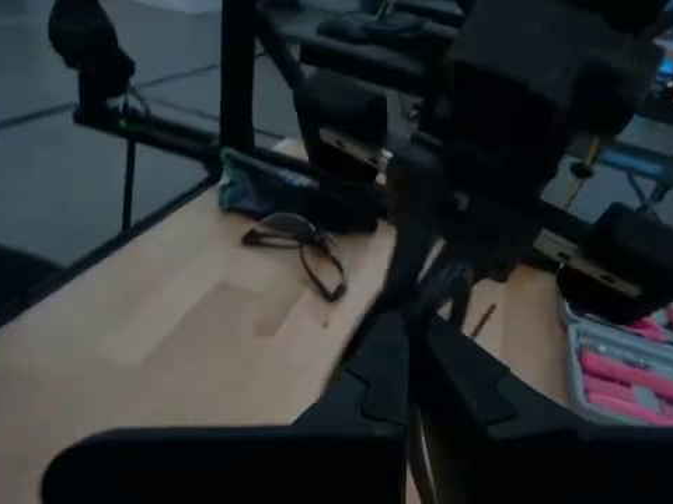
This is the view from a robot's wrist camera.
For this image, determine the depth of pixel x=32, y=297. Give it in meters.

About 0.434 m from the camera.

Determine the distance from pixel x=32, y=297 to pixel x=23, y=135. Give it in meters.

Around 2.372 m.

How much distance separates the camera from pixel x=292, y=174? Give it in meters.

Roughly 0.621 m from the viewpoint.

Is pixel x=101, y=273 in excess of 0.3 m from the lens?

Yes

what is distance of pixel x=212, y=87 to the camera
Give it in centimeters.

It's roughly 348.8 cm from the lens.

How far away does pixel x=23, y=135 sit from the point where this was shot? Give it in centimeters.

Depth: 234.5 cm.

